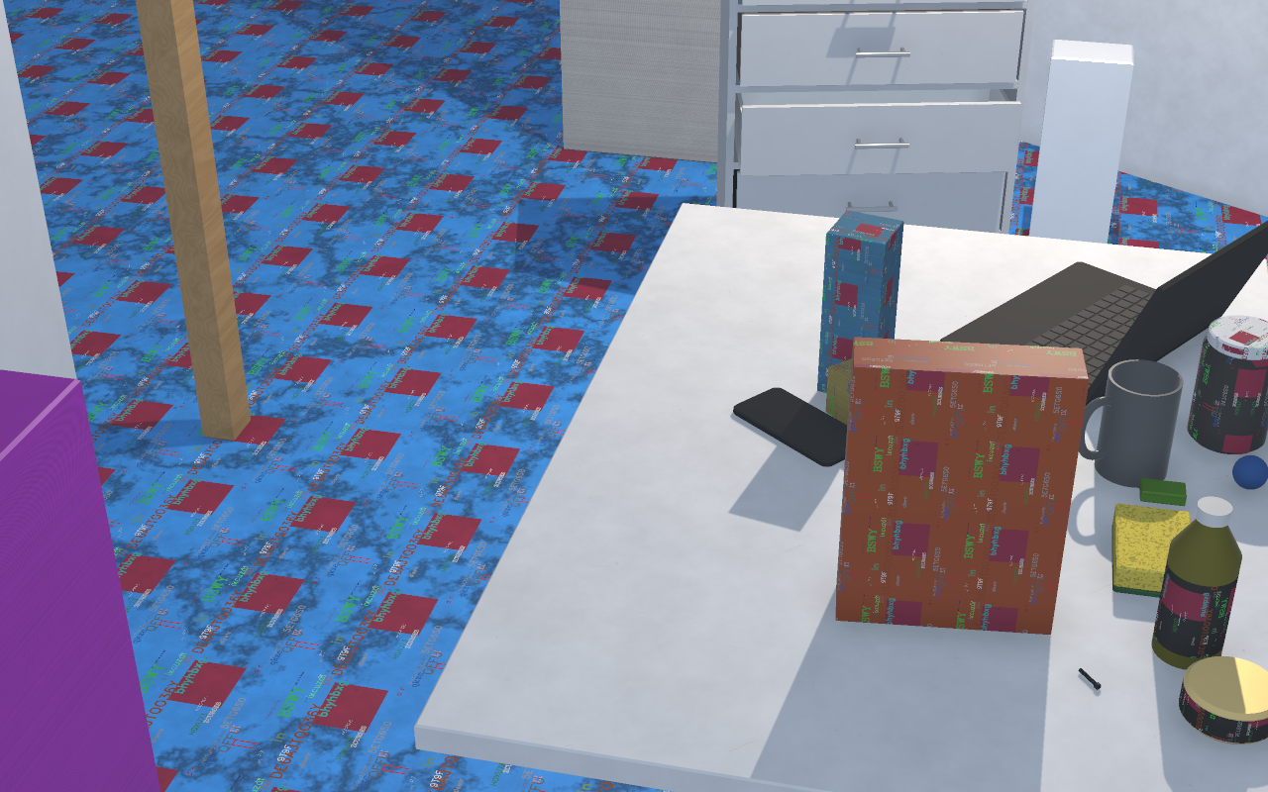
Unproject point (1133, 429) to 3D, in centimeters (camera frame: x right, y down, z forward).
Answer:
(52.1, 3.5, 182.6)

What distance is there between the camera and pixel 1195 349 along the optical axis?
2115mm

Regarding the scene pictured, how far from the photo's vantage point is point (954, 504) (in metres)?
1.586

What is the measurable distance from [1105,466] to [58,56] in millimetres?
4112

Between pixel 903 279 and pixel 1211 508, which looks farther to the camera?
pixel 903 279

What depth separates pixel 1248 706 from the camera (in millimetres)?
1510

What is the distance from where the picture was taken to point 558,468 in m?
1.897

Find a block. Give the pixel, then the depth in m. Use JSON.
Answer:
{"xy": [1162, 492], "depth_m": 1.829}

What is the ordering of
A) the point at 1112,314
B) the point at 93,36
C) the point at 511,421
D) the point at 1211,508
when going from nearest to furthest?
the point at 1211,508
the point at 1112,314
the point at 511,421
the point at 93,36

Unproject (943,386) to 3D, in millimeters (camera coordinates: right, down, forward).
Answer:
(270, -8, 1525)

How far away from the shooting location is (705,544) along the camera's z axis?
1777mm

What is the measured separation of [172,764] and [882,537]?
54.99 inches

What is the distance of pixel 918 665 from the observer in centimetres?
161.2

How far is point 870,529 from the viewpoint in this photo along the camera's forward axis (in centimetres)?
161.0

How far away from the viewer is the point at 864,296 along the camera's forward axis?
1948 millimetres

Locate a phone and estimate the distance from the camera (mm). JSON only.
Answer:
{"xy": [796, 425], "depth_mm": 1956}

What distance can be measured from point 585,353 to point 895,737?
7.105 feet

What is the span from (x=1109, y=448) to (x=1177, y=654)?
0.314 meters

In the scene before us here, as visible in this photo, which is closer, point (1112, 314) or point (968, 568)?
point (968, 568)
